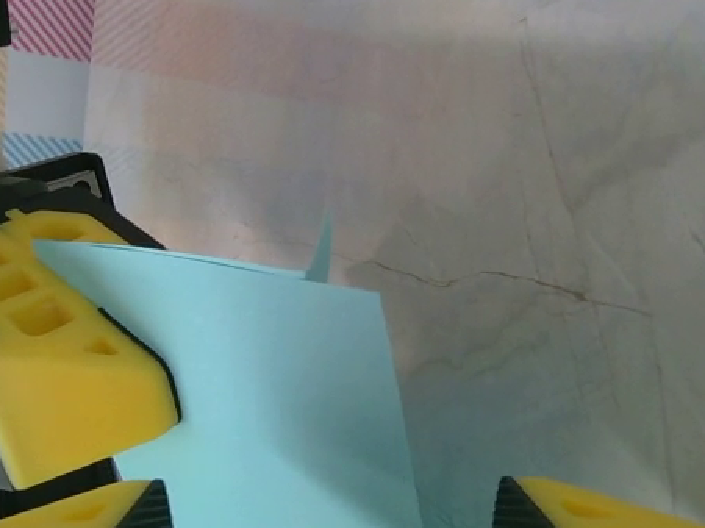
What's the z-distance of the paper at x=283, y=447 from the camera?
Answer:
108 mm
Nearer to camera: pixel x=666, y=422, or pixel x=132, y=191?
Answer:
Pixel x=666, y=422
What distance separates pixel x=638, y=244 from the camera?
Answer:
105 mm
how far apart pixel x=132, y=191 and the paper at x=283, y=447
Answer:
369 mm
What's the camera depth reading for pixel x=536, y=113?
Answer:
124 mm
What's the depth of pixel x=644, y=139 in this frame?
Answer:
105 mm
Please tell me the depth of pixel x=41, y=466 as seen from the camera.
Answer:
116 mm
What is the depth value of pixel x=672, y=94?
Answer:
101 mm
